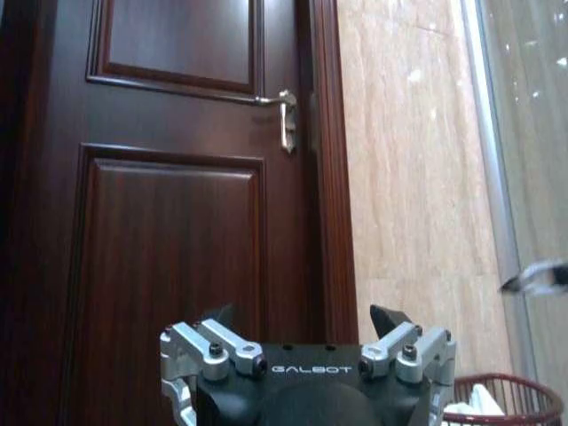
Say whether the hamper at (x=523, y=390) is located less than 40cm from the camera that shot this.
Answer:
no
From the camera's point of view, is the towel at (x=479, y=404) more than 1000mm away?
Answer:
no
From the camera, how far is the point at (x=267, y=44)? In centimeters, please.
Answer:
about 83.8cm
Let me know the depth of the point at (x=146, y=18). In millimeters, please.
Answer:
about 744mm
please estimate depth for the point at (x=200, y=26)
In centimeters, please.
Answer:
about 78.6cm
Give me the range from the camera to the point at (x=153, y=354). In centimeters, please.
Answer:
about 62.4cm
